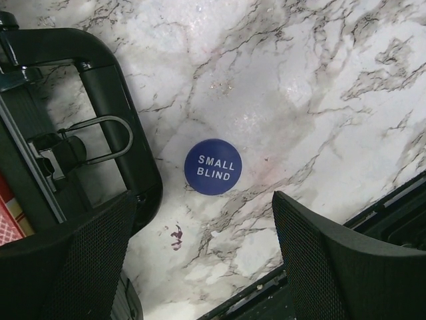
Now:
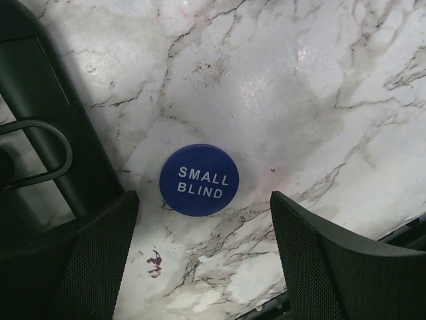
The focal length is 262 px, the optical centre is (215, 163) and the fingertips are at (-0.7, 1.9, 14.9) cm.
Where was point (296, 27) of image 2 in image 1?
[277, 59]
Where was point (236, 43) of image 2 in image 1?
[238, 69]
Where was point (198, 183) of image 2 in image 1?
[212, 168]
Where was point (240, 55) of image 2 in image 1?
[241, 77]
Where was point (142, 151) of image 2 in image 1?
[172, 144]
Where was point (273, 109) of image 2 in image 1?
[265, 114]
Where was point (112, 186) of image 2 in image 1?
[151, 168]
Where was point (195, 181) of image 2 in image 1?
[210, 166]
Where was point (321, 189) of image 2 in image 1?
[303, 175]
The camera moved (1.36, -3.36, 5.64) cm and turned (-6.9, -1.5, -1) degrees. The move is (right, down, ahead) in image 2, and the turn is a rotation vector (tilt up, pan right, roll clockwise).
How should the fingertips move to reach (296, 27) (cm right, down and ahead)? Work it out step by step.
Match in image 1: (277, 59)
Lens distortion: small
Without the rotation = (277, 59) rotated by (6.9, 1.5, 1) degrees = (290, 21)
Shift in x = 290 - 296 = -6 px, too small to triangulate
Estimated depth ~ 13.3 cm
Right of the camera = (x - centre x) * depth / focal length = (296 - 215) * 13.3 / 262 = 4.1 cm
Down from the camera = (y - centre y) * depth / focal length = (27 - 163) * 13.3 / 262 = -6.9 cm
Offset = (right, down, depth) - fingertips = (4.1, -6.9, 13.3) - (-0.7, 1.9, 14.9) = (4.8, -8.8, -1.6) cm
Between the fingers? no
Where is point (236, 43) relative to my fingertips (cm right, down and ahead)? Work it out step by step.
Match in image 1: (238, 69)
Lens distortion: small
Without the rotation = (238, 69) rotated by (6.9, 1.5, 1) degrees = (248, 32)
Shift in x = 248 - 236 = 12 px
Pixels from centre = 248 - 215 = 33 px
Depth = (focal length * move right - pixels from centre * move ahead) / shift = (262 * 1.36 - 33 * 5.64) / 12 = (356.32 - 186.12) / 12 = 170.2 / 12 = 14.2 cm
Right of the camera = (x - centre x) * depth / focal length = (236 - 215) * 14.2 / 262 = 1.1 cm
Down from the camera = (y - centre y) * depth / focal length = (43 - 163) * 14.2 / 262 = -6.5 cm
Offset = (right, down, depth) - fingertips = (1.1, -6.5, 14.2) - (-0.7, 1.9, 14.9) = (1.8, -8.4, -0.7) cm
Between the fingers? no
